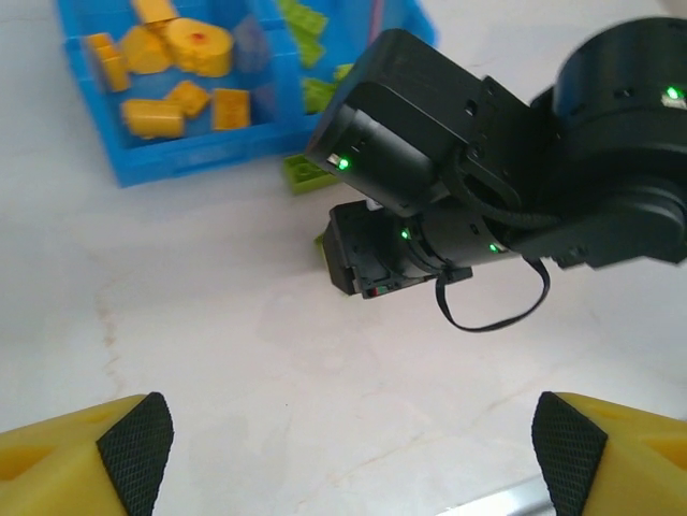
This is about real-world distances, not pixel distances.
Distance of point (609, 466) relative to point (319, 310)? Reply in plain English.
The straight-line distance between point (319, 310) and point (609, 466) is 32.1 cm.
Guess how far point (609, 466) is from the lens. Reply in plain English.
Looking through the camera, point (609, 466) is about 6.8 cm away.
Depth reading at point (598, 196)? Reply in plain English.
Seen from the camera, point (598, 196) lies at a depth of 14.5 cm.
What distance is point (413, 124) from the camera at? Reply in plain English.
Relative to the camera, point (413, 124) sits at a depth of 17.0 cm.
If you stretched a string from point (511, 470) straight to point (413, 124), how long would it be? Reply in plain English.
A string stretched from point (511, 470) to point (413, 124) would measure 33.9 cm.
